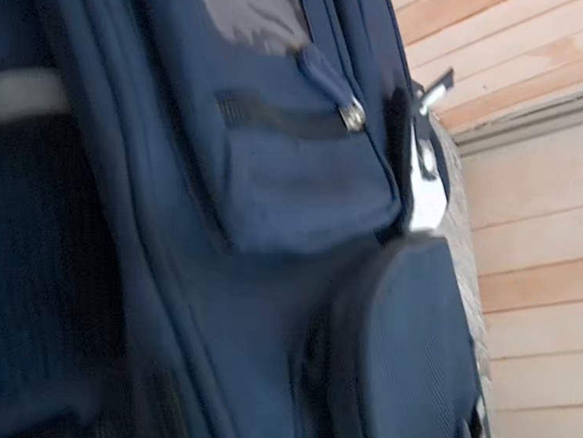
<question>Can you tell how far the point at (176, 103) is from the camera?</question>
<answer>14.2 centimetres</answer>
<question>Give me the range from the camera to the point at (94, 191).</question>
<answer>14.1 centimetres</answer>
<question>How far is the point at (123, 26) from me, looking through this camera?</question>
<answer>13.4 centimetres</answer>
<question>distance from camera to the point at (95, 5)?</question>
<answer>12.9 centimetres</answer>
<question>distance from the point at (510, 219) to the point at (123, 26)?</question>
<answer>80.0 centimetres</answer>
